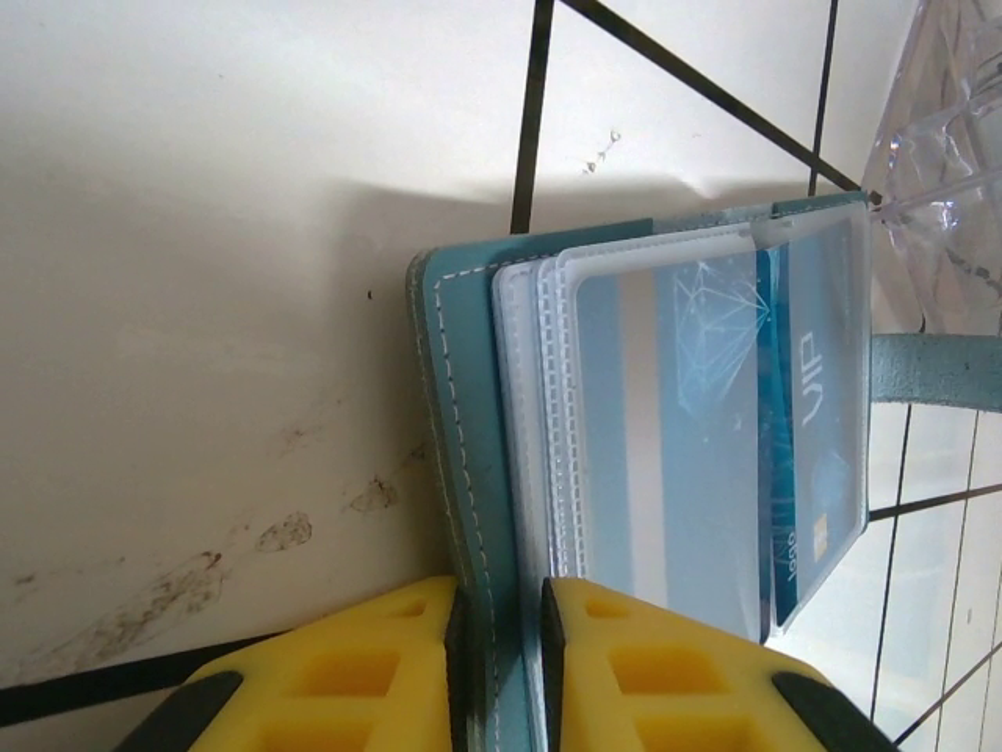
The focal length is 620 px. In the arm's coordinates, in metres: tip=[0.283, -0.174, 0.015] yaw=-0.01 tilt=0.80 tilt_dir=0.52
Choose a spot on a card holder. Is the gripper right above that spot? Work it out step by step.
Card holder: at (446, 472)
Going straight down, the gripper lands at: (507, 605)
Offset right in the image ≈ -0.014 m
Offset up in the image ≈ 0.023 m
Image right, in the arm's axes = (cos(yaw), sin(yaw)) = (cos(-0.01), sin(-0.01)) = (1.000, -0.010)
Image up, in the arm's axes = (-sin(yaw), cos(yaw)) = (0.010, 1.000)
Move = offset right × image right + offset up × image up = -0.014 × (1.000, -0.010) + 0.023 × (0.010, 1.000) = (-0.014, 0.023) m
Goal = tip + move = (0.283, -0.174) + (-0.014, 0.023) = (0.269, -0.151) m
Distance to move = √((-0.014)² + 0.023²) = 0.027 m
Lined up (within 0.02 m)? 0.027 ≥ 0.02, so no
